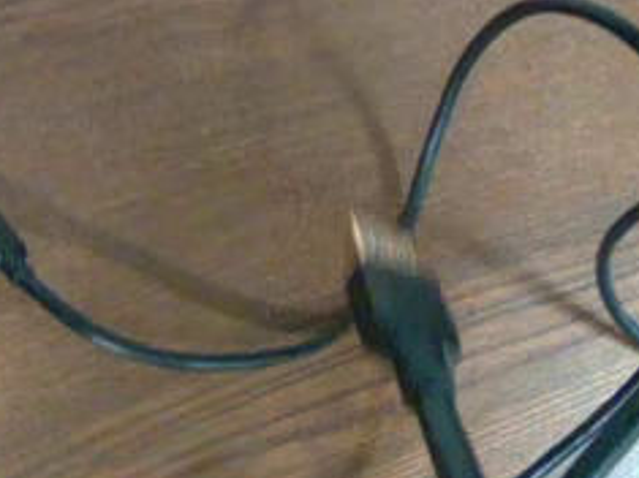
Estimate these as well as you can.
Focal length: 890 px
3D dist the point at (x=218, y=180) to the point at (x=178, y=438): 0.091m
estimated depth of the point at (x=523, y=23): 0.361m
sensor-to-point at (x=300, y=389) distance: 0.314m
more remote of the point at (x=178, y=438) and the point at (x=572, y=153): the point at (x=572, y=153)
depth at the point at (x=553, y=365): 0.335m
3D distance between the point at (x=553, y=365) and the point at (x=444, y=243): 0.064m
range to the point at (x=218, y=180): 0.324m
